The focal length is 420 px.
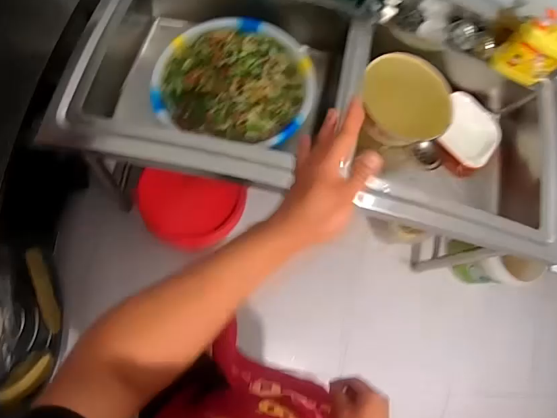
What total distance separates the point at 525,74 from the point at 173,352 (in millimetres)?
1041

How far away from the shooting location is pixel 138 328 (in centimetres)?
33.8

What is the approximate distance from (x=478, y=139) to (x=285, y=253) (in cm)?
93.2

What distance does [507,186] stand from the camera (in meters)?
1.02

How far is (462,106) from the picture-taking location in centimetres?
110.2

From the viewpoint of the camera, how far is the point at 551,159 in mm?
894

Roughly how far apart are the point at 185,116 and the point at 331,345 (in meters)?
0.98

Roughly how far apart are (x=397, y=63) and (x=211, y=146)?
50.4cm

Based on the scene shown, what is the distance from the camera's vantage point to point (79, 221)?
121.6cm

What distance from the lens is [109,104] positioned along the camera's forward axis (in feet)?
2.95

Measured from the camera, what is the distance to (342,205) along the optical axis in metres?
0.40

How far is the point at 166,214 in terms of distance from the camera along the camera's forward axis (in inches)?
47.37

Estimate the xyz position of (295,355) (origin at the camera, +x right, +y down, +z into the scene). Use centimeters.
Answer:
(5.6, 53.0, 143.7)

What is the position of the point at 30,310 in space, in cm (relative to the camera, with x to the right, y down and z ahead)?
(-81.6, 29.5, 114.7)

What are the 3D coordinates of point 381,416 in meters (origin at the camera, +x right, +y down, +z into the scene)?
(0.137, 0.275, 0.492)

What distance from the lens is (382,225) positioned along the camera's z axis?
5.277 ft
